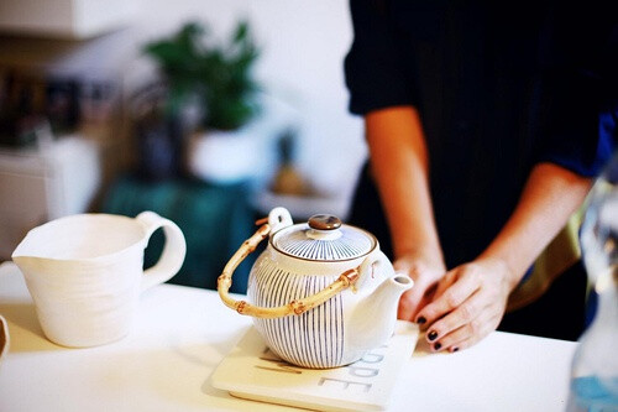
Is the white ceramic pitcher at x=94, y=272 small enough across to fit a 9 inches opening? yes
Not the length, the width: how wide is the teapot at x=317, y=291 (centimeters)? Close to 16.8 centimeters.
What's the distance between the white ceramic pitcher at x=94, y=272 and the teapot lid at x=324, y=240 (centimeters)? Around 23.8 centimeters, point to point.
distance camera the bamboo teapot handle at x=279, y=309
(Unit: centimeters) Looks like 103.5 centimeters.
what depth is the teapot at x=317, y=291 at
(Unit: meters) That's 1.044 meters.
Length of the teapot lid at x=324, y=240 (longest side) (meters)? Estimated 0.106 meters.
